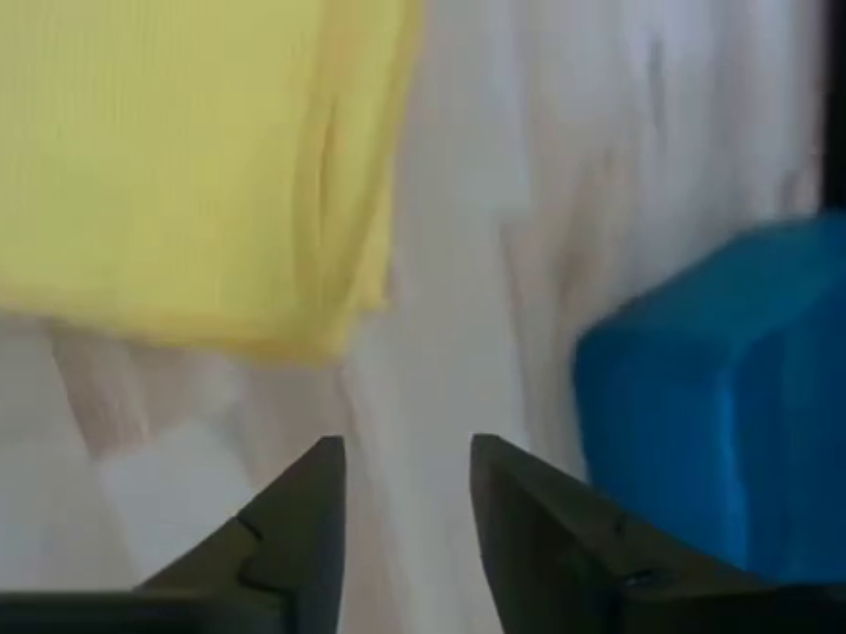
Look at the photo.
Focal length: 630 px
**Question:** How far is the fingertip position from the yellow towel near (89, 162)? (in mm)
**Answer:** 102 mm

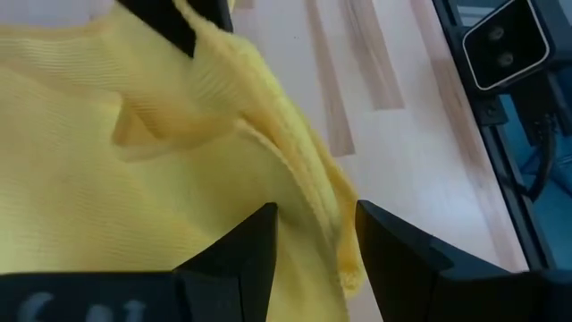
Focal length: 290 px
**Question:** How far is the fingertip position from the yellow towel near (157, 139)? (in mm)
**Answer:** 85 mm

